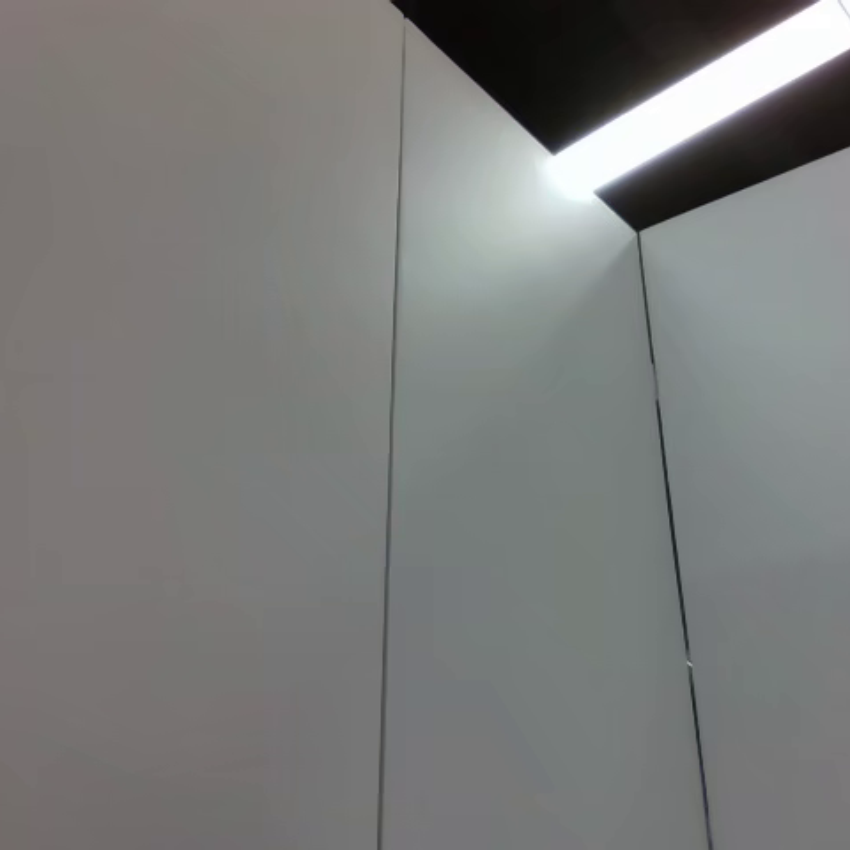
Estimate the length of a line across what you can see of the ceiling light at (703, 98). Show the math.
Real size ≈ 12.3 cm
Edges: (691, 77), (716, 122)
Size in the image = √((716 - 691)² + (122 - 77)²) = 51 px
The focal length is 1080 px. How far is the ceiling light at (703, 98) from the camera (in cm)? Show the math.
Distance from the camera = focal length · real size / size in the image = 1080 · 12.3 / 51 = 260.5 cm
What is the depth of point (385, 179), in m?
0.829
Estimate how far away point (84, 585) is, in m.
0.517
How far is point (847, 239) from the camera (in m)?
1.042
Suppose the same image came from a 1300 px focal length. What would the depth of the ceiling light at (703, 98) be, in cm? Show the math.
Distance from the camera = focal length · real size / size in the image = 1300 · 12.3 / 51 = 313.5 cm
